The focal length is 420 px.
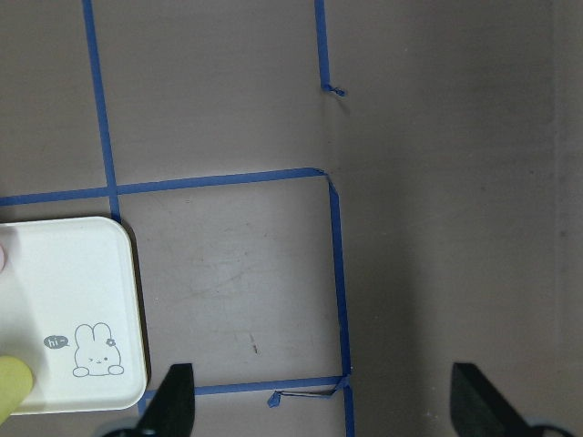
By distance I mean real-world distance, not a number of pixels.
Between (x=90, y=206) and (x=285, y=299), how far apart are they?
0.781 ft

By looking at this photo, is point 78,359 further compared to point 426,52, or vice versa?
point 78,359

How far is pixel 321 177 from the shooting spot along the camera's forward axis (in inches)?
17.90

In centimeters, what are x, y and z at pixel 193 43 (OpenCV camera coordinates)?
(-10.4, -18.4, 43.9)

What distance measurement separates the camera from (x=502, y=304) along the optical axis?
46.9cm

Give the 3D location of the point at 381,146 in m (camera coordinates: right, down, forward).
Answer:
(0.093, -0.079, 0.449)

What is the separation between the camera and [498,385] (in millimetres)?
481

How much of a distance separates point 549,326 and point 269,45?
17.10 inches

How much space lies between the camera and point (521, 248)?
1.510 ft

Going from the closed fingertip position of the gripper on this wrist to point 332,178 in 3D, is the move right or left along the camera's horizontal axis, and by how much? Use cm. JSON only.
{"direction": "right", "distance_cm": 2.9}

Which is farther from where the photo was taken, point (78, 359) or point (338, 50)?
point (78, 359)

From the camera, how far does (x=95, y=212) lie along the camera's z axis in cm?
46.4

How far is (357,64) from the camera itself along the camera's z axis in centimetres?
43.9

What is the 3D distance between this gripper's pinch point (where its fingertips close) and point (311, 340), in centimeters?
32.7

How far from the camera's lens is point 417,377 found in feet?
1.580

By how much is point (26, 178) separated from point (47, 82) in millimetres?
107

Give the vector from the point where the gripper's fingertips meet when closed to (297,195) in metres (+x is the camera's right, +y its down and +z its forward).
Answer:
(-0.008, -0.085, 0.297)

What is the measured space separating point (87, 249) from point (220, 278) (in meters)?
0.150

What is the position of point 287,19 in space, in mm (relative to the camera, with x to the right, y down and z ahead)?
(-7, -207, 434)

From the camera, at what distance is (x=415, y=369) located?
1.576 ft

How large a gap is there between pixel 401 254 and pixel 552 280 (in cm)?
17.0

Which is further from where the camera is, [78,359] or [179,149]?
[78,359]

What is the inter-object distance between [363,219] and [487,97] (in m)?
0.181

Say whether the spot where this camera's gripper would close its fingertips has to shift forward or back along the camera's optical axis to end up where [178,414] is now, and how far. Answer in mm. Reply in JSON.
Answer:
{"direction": "back", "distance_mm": 34}

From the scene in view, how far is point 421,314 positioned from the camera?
47.2cm
